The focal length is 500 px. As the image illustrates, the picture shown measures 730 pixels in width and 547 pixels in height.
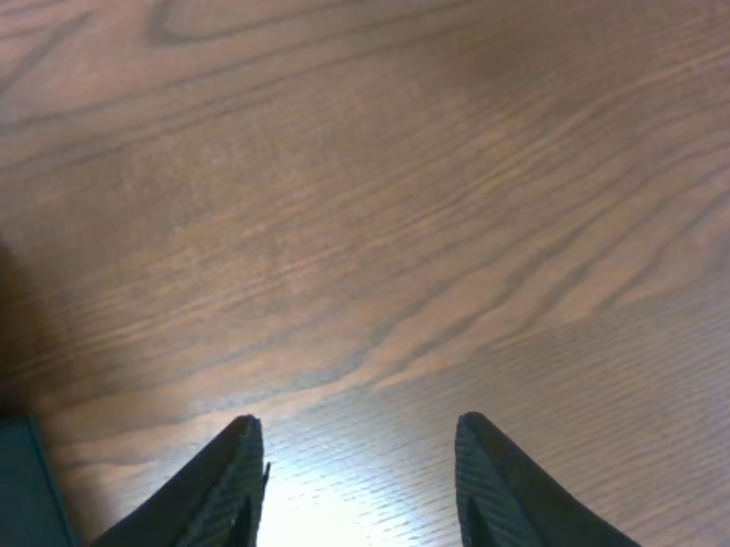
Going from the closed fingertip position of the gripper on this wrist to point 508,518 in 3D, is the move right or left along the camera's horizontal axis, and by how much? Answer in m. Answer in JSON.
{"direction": "right", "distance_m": 0.022}

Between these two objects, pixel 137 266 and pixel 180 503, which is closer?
pixel 180 503

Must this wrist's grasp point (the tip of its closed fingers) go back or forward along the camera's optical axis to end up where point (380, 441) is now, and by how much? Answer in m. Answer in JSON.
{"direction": "forward", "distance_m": 0.202}

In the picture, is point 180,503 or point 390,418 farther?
point 390,418

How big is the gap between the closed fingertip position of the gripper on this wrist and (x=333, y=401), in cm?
20.9

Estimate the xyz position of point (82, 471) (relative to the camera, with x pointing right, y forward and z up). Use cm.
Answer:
(-17.8, 30.4, -12.5)

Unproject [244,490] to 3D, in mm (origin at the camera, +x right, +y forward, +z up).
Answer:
(-20, 80, -35)

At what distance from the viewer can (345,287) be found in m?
0.299

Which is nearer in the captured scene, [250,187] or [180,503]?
[180,503]

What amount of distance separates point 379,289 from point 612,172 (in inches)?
6.08

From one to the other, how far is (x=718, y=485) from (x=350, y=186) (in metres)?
0.278

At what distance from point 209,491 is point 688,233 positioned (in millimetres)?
315

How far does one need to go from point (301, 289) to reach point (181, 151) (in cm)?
11.5

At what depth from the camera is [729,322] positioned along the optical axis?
11.44 inches

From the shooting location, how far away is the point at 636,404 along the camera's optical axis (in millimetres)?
292

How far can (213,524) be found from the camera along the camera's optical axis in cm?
6.5

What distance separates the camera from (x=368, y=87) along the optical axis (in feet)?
0.986

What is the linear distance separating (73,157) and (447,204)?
0.780ft

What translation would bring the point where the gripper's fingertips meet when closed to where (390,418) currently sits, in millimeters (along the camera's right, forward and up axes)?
(17, 202, -53)

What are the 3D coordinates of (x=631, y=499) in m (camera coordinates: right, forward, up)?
(0.156, 0.291, -0.132)

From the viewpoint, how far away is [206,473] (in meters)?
0.068

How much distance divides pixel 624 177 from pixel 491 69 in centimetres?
10.2

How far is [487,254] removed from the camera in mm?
296

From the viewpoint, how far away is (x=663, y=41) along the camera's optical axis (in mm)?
294

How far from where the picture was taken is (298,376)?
30.0 cm
